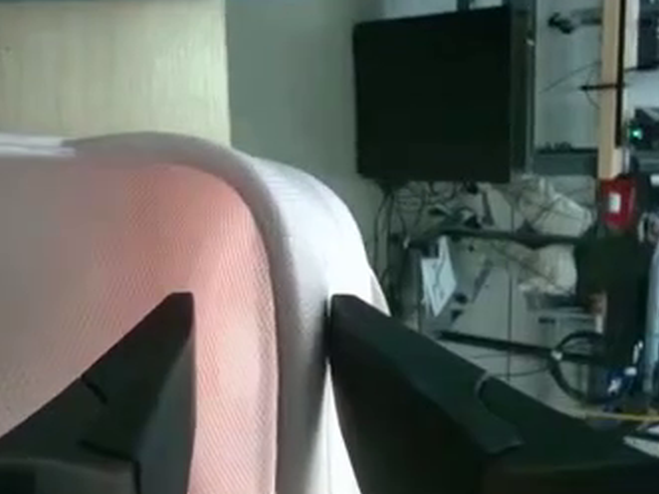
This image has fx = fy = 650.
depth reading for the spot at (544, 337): 3.1 m
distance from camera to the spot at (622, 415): 2.6 m
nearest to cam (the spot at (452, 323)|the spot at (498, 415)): the spot at (498, 415)
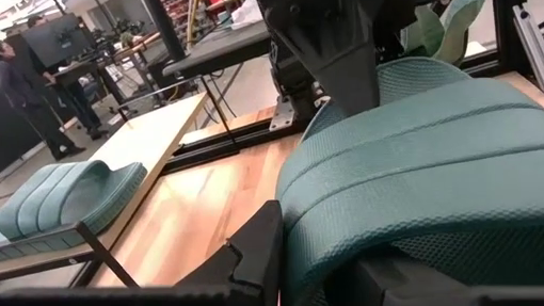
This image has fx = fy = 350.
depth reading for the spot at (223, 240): 0.5 m
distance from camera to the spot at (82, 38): 4.1 m
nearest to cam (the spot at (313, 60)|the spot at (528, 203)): the spot at (528, 203)
